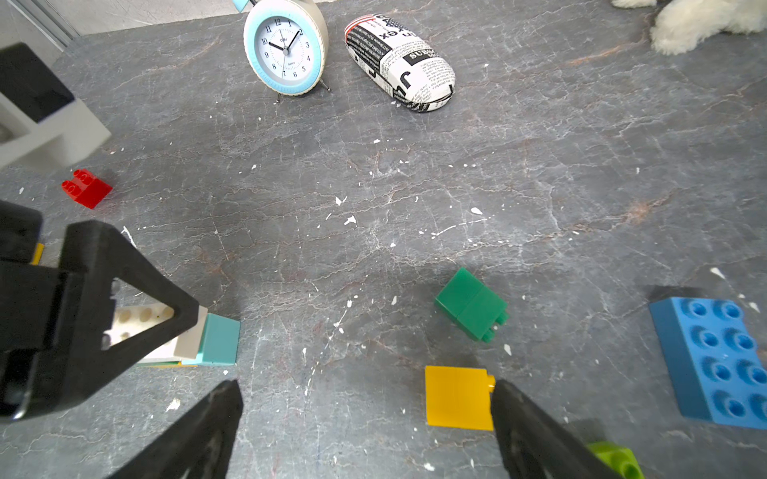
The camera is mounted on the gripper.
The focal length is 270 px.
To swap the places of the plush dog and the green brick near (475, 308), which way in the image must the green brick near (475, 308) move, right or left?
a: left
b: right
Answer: b
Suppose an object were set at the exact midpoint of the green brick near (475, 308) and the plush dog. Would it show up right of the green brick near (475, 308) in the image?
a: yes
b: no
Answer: a
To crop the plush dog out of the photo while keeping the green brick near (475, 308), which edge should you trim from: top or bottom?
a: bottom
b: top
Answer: b
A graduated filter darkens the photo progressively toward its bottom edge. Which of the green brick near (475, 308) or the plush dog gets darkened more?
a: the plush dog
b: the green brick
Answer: b
